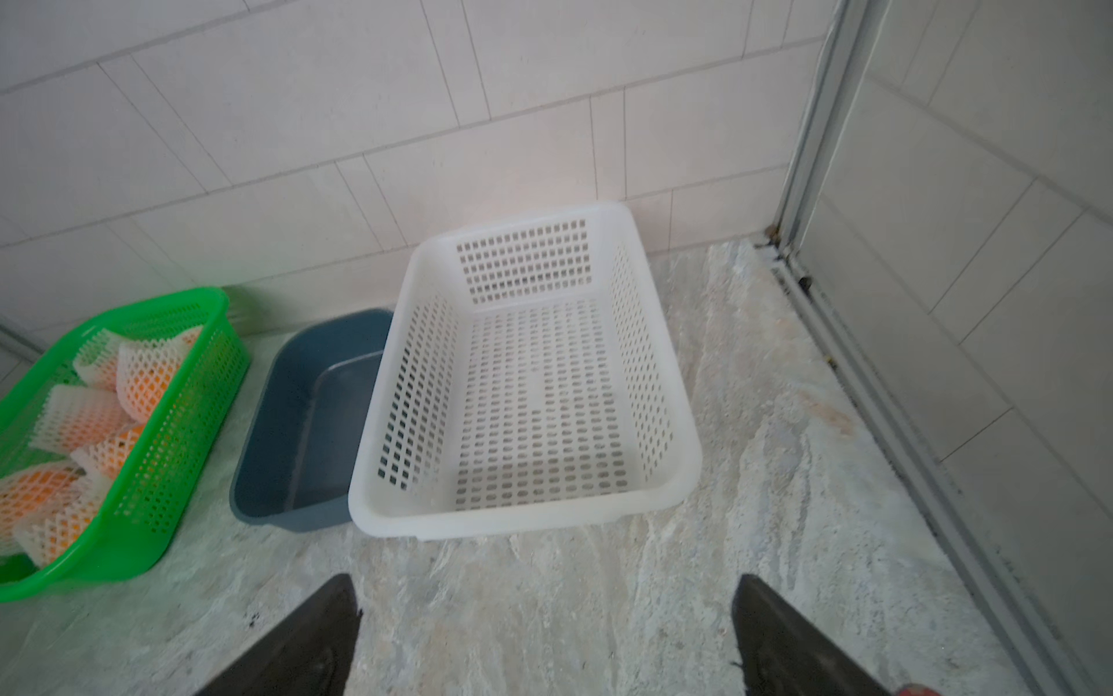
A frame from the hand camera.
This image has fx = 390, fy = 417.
The real width of the white basket is roughly 266mm.
Seen from the camera, the white basket lies at a depth of 422mm.
